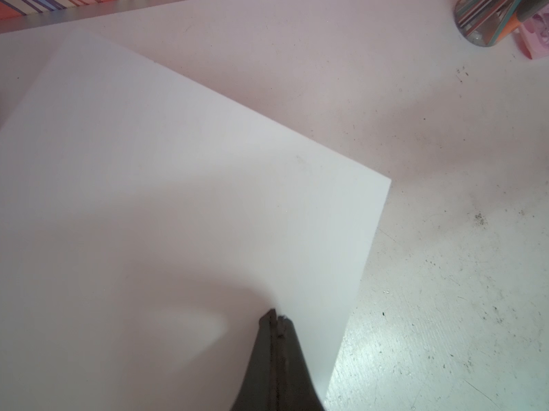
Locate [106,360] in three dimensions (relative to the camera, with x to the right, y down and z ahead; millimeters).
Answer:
(-68, 59, 95)

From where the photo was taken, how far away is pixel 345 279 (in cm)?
10.9

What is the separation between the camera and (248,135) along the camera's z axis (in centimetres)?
11.2

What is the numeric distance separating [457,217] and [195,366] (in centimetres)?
32.1

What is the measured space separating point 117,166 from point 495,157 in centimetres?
42.2

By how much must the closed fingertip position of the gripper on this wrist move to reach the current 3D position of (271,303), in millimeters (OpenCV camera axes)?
(-2, -8, 9)

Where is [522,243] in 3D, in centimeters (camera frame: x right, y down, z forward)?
(31.5, 4.5, 29.0)

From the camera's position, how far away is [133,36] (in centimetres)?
25.8

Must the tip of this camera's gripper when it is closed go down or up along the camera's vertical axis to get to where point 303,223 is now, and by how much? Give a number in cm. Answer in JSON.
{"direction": "up", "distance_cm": 4.1}

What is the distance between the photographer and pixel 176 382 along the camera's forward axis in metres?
0.097

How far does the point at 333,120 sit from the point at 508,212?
0.254 metres

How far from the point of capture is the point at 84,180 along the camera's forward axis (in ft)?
0.328

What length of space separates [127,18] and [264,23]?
157mm

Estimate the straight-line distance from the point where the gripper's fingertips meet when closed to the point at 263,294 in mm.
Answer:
16

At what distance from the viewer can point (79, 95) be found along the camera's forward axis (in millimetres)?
104

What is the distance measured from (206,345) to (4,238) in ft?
0.299

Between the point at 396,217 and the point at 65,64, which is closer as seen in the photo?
the point at 65,64

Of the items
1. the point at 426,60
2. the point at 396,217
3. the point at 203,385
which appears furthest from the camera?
the point at 426,60

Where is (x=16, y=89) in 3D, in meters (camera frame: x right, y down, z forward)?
(-0.261, -0.110, 0.233)

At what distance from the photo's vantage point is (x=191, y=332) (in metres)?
0.100

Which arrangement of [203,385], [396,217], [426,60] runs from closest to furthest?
[203,385] → [396,217] → [426,60]

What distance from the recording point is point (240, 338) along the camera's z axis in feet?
0.334

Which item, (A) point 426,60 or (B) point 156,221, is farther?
(A) point 426,60

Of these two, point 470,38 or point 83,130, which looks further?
point 470,38

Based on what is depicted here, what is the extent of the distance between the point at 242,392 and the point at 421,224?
281 mm

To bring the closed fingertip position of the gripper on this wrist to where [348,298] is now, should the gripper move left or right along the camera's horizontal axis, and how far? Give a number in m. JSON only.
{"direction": "right", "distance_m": 0.034}

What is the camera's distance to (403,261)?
264 millimetres
